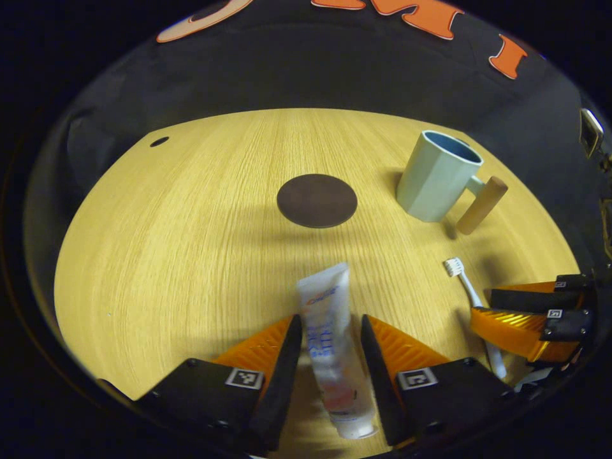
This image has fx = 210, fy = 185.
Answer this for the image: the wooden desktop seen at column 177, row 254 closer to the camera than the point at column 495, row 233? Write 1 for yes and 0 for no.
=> 1
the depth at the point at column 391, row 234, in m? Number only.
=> 0.222
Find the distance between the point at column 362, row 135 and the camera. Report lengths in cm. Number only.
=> 39.3
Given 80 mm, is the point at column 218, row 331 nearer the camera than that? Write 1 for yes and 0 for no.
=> 0
